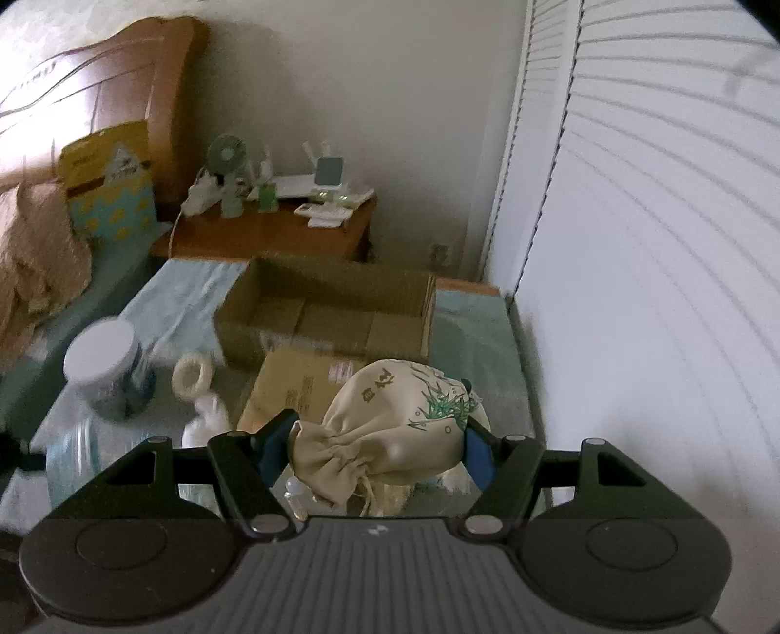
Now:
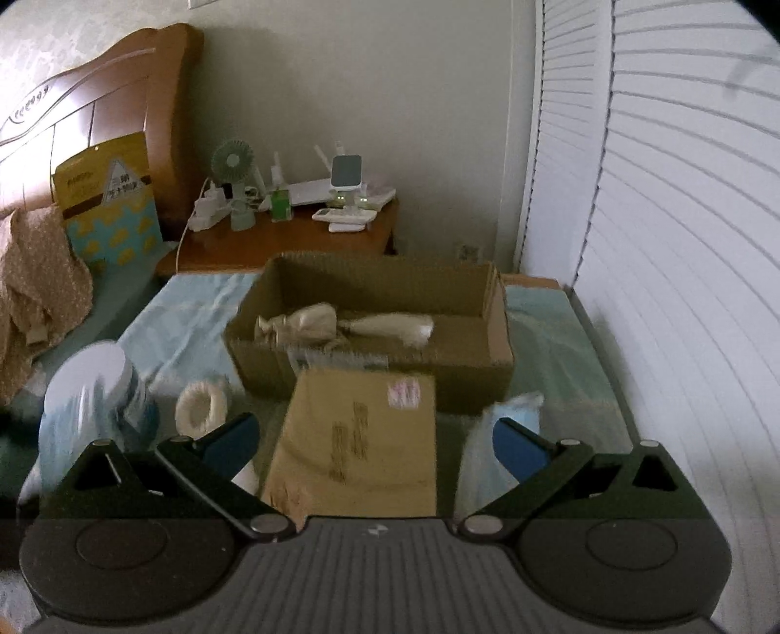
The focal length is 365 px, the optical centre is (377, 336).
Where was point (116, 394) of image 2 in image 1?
[125, 363]
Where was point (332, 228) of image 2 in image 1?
[311, 223]
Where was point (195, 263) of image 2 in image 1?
[187, 245]
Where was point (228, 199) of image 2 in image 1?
[220, 186]
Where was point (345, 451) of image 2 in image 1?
[293, 409]
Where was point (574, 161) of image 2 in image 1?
[534, 181]
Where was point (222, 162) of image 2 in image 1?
[217, 154]
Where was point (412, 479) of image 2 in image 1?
hidden
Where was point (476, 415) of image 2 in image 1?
hidden
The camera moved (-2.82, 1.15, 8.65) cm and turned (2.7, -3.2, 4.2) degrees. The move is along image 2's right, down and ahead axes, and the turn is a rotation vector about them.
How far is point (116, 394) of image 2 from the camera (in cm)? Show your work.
Match in image 1: (125, 363)
Lens distortion: too large to triangulate
Depth by eye ~ 22.7 cm
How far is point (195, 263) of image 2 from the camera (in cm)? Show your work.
Match in image 1: (187, 245)
Lens distortion: too large to triangulate
Depth by eye ~ 64.7 cm
